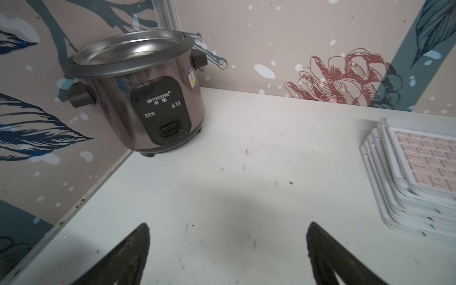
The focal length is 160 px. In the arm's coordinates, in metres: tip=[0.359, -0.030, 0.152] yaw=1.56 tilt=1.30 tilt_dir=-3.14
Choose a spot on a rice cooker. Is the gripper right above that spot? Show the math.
Rice cooker: pixel (138, 99)
Going straight down, the gripper lands at: (232, 277)
Gap right in the picture: about -0.124 m
Gap up in the picture: about 0.164 m
Picture right, in the arm's axes = (cos(yaw), sin(yaw)) = (cos(1.56), sin(1.56)) = (0.011, 1.000)
Picture up, in the arm's axes = (-sin(yaw), cos(yaw)) = (-1.000, 0.011)
Move = gap right * picture right + gap up * picture up = -0.124 * (0.011, 1.000) + 0.164 * (-1.000, 0.011) = (-0.165, -0.122) m
New position = tip + move = (0.359, -0.030) + (-0.165, -0.122) = (0.194, -0.152) m
Length of the move = sqrt((-0.165)^2 + (-0.122)^2) = 0.205 m
Lined up (within 0.02 m)? 0.205 >= 0.02, so no
